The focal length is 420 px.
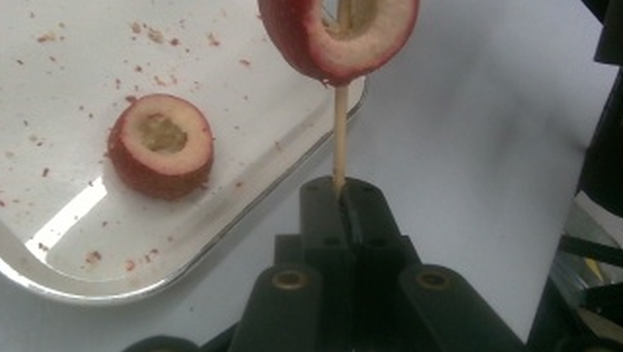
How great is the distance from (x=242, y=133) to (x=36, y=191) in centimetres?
6.9

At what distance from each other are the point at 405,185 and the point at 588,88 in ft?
0.775

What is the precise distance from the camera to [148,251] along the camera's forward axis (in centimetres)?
12.3

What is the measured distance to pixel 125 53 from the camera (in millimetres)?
145

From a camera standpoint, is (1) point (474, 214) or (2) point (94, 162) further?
(1) point (474, 214)

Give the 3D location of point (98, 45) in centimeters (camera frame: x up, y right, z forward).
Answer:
(4.4, -7.2, 14.1)

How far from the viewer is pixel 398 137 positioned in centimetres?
20.2

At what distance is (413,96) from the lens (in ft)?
0.725

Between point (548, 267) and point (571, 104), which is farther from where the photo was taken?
point (571, 104)

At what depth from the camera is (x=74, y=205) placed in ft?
0.386

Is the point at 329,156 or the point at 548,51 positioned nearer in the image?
the point at 329,156

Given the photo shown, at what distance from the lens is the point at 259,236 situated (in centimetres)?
14.5

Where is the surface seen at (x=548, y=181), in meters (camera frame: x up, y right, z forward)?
(-0.004, 0.138, 0.250)

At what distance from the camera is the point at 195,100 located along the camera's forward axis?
0.498 feet

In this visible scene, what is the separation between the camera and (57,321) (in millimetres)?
106

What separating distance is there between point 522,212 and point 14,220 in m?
0.224

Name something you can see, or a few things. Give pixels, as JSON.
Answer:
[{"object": "metal tray", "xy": [0, 246]}, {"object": "thin wooden skewer", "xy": [337, 133]}]

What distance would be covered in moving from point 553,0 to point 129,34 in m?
0.367
